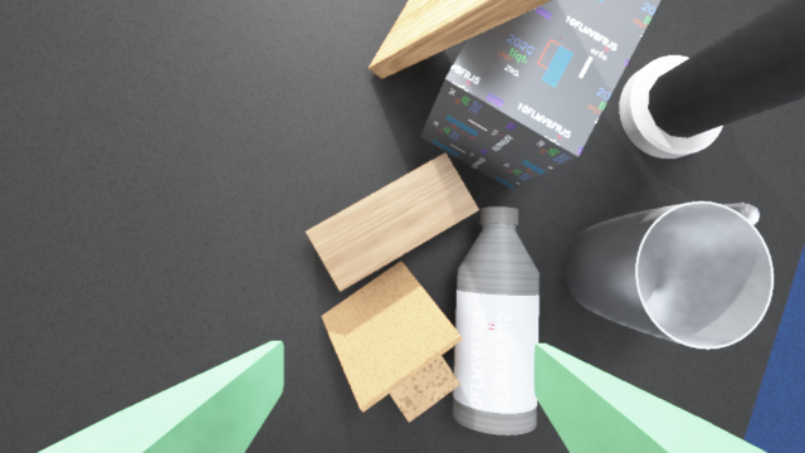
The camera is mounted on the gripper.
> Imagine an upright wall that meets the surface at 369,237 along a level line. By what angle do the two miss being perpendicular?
About 0°.
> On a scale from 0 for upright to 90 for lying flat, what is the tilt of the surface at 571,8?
About 90°.
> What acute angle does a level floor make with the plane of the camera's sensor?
About 6°.
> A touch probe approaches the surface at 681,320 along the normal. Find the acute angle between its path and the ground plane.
About 3°.
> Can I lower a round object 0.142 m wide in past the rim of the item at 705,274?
No.
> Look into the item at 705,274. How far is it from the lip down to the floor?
About 0.102 m.
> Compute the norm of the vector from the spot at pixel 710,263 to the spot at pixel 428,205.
About 0.220 m.
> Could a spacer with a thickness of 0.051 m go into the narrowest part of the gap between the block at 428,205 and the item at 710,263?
Yes.
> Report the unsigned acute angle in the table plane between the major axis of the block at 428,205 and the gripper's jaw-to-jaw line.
About 31°.
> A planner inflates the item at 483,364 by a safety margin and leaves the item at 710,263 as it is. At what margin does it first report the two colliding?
About 0.036 m.
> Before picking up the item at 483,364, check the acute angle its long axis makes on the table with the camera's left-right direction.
About 88°.
